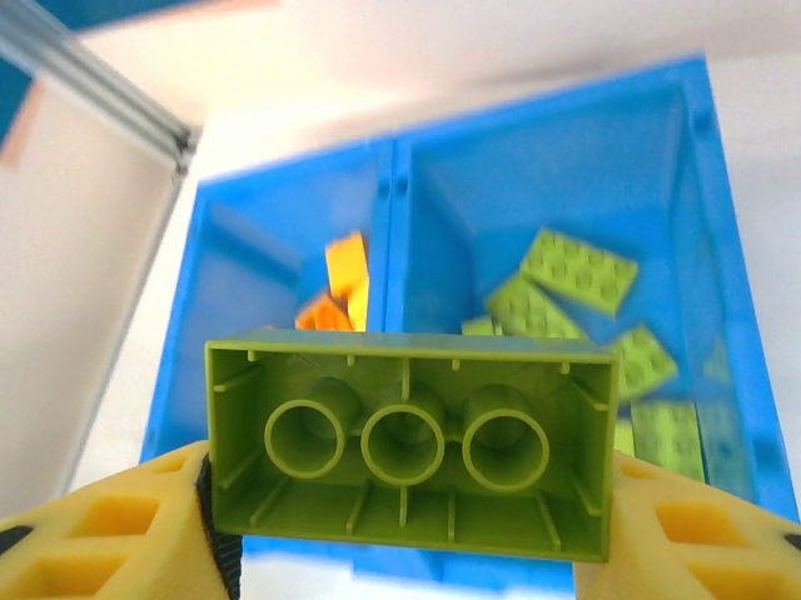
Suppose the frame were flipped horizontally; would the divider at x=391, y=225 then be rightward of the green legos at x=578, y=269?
Yes.
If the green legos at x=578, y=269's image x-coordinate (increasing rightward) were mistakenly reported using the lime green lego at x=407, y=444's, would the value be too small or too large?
Too small.
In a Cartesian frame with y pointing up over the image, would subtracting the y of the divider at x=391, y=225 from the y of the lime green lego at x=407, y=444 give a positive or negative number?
Negative.
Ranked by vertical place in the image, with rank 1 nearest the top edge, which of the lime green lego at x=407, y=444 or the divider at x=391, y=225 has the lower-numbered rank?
The divider.
